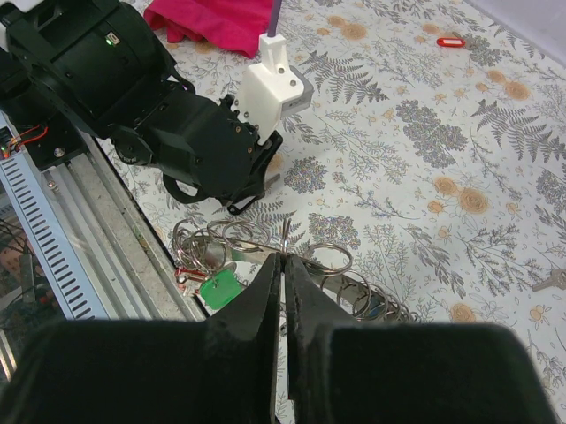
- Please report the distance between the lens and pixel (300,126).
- 0.521 m
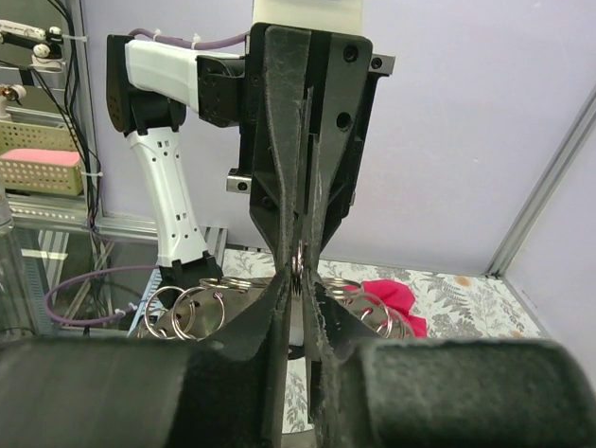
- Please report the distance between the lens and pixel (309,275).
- 0.151 m
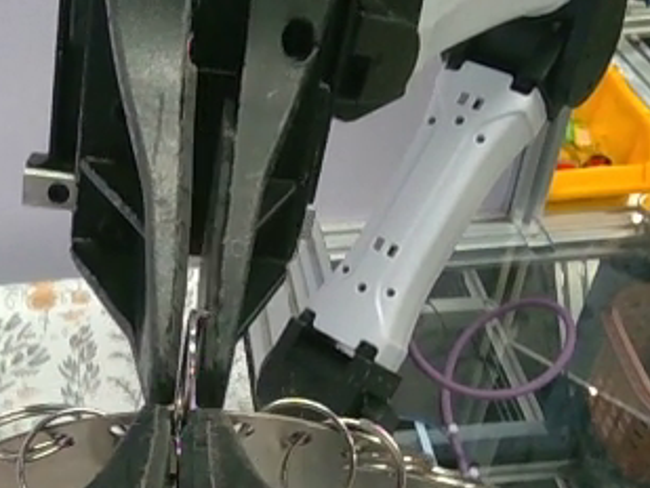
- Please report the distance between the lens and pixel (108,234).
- 0.189 m
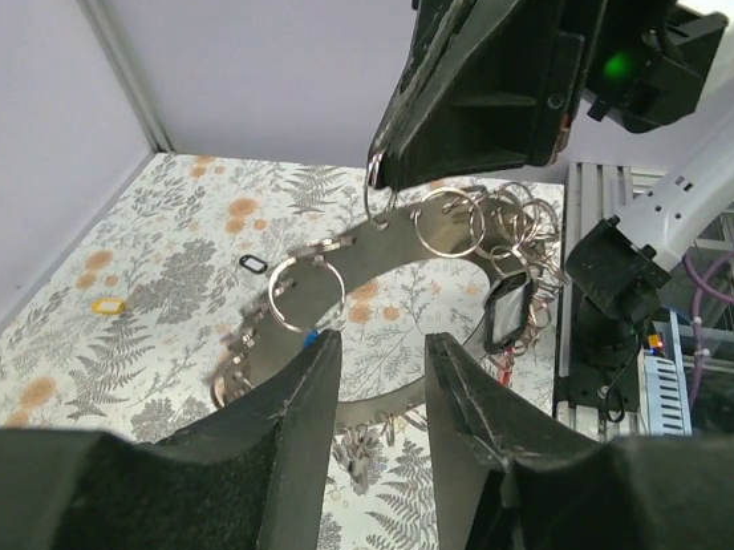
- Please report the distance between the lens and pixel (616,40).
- 0.273 m
